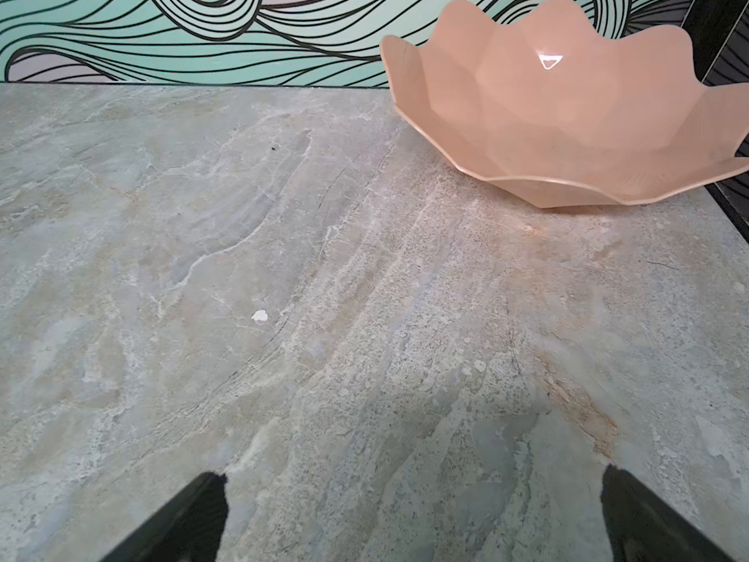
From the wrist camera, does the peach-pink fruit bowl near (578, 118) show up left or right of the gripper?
right

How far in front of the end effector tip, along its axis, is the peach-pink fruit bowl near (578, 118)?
around 11.7 inches

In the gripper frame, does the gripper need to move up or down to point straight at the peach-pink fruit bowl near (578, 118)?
up

